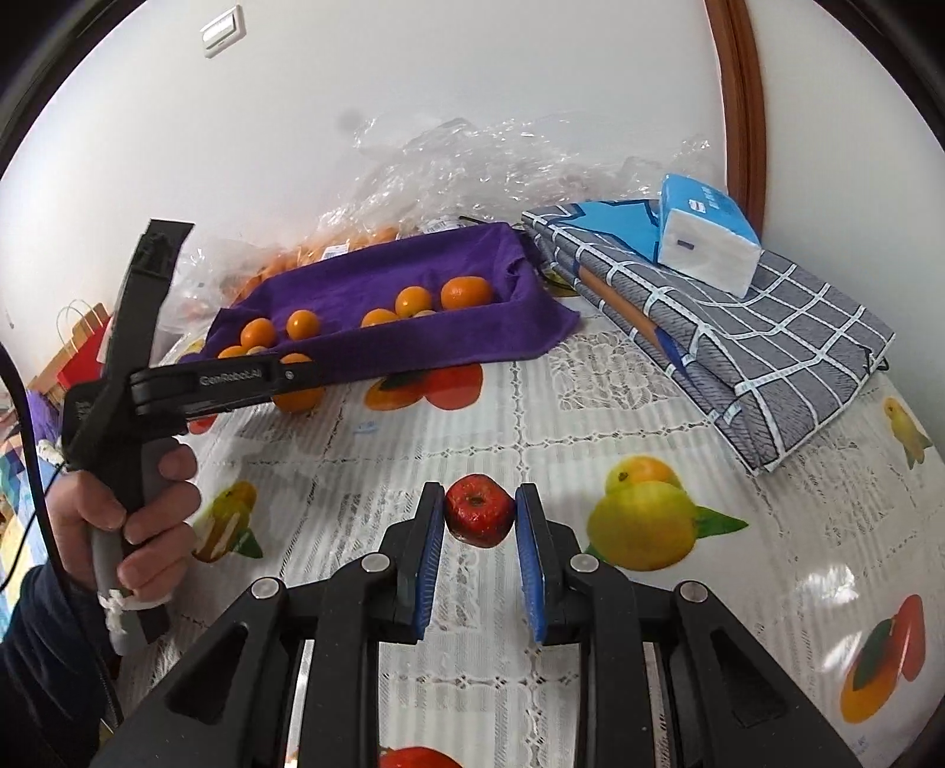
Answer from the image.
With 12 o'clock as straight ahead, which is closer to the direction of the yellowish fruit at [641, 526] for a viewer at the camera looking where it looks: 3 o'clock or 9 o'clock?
3 o'clock
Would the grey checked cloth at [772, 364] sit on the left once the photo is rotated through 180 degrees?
yes
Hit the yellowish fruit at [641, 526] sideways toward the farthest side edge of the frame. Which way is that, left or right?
left
